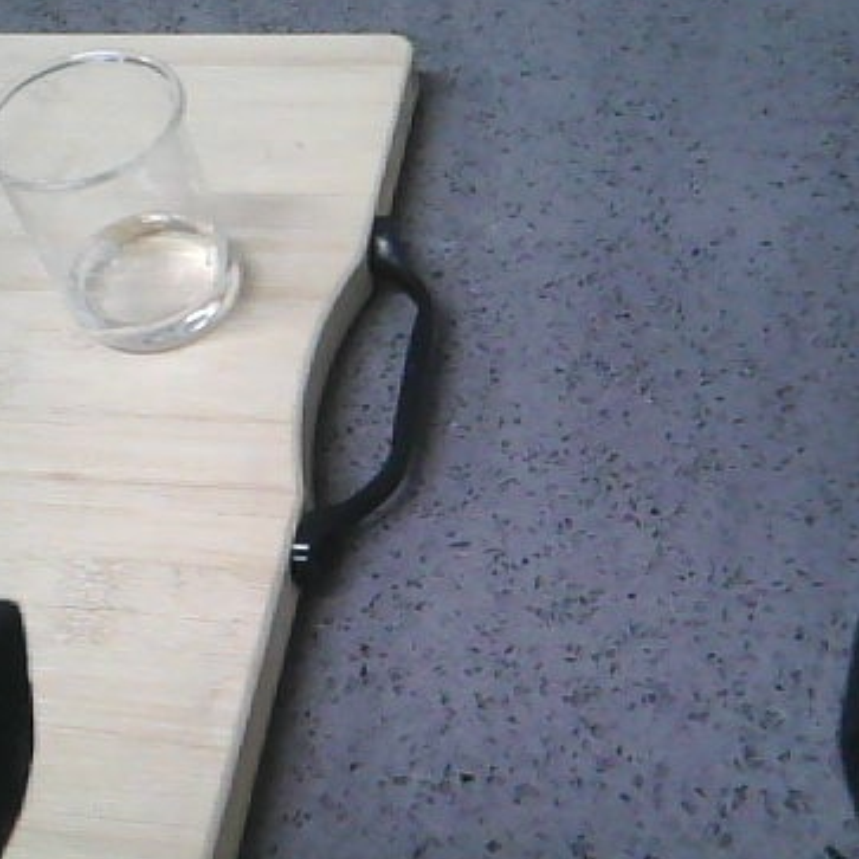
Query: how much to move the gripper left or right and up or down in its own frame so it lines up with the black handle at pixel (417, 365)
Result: Left by 0.7 cm, down by 3.5 cm
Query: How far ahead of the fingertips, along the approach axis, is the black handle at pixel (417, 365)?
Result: ~18.0 cm
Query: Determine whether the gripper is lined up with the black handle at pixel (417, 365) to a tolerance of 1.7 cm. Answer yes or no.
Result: No
